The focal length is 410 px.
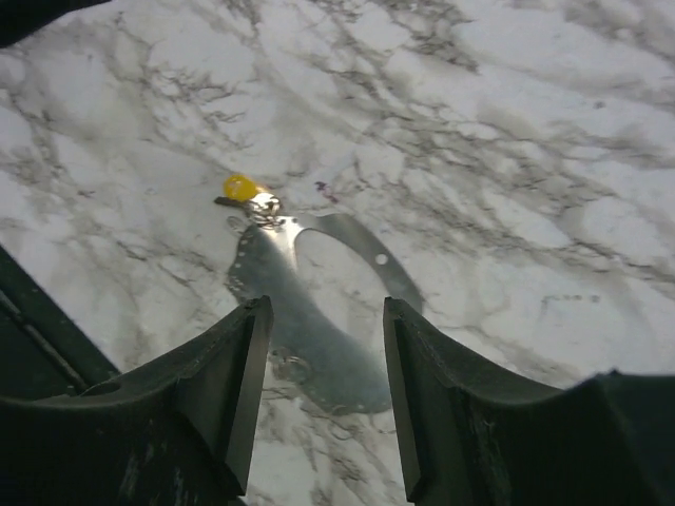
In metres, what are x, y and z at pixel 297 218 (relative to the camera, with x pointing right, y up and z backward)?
(-0.034, 0.030, -0.331)

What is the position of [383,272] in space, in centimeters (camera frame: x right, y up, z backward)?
(3.3, -1.3, -31.7)

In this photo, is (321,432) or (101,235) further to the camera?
(101,235)

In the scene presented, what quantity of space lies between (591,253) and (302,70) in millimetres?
283

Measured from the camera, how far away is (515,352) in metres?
0.298

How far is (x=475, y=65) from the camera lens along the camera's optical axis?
359mm

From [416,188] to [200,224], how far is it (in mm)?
176

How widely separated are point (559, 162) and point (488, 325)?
0.147 meters

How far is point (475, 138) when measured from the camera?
13.45 inches

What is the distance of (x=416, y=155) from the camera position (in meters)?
0.340

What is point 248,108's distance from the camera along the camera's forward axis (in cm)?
35.8

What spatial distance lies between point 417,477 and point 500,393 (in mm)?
37

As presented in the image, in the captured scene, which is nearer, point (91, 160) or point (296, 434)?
point (296, 434)

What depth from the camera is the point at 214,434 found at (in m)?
0.088

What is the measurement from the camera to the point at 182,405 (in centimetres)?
7.2

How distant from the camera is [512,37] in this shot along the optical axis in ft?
1.197

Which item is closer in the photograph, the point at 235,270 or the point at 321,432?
the point at 321,432

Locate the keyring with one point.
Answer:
[270, 285]
